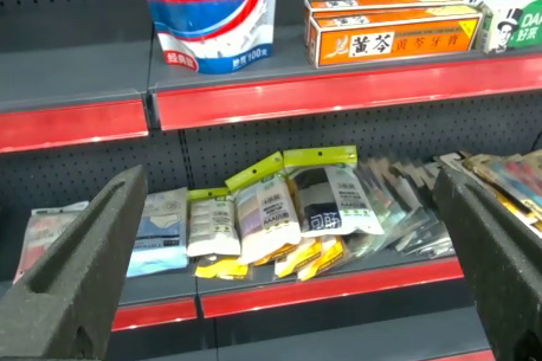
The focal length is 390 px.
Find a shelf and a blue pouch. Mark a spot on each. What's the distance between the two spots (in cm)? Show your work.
Shelf: pixel (379, 94), depth ≈ 44.1 cm
Blue pouch: pixel (207, 24), depth ≈ 40.2 cm
Offset across the image ≈ 19.8 cm
Depth offset = 44.1 - 40.2 = 3.9 cm
Total distance = sqrt(offset across the image^2 + depth offset^2) = sqrt(19.8^2 + 3.9^2) = 20.2 cm
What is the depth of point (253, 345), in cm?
101.3
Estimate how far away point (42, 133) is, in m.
0.41
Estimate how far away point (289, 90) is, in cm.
42.6
